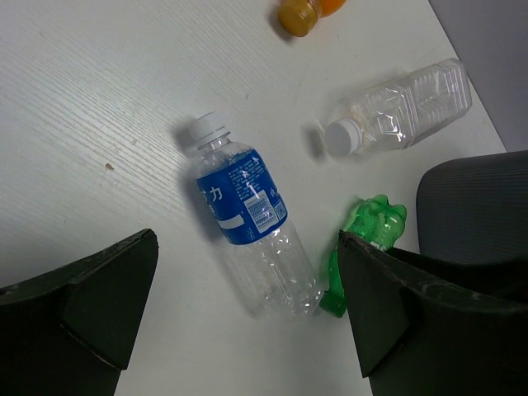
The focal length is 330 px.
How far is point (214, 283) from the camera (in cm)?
32.5
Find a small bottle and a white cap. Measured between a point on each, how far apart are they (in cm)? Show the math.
Small bottle: pixel (299, 16), depth: about 32.6 cm
White cap: pixel (343, 136), depth: about 34.8 cm
Difference in the image plane: about 12.8 cm
Depth difference = 34.8 - 32.6 = 2.2 cm
Straight-line distance = sqrt(difference in the image plane^2 + depth difference^2) = sqrt(12.8^2 + 2.2^2) = 13.0 cm
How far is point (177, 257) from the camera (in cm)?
30.2
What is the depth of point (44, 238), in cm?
24.3
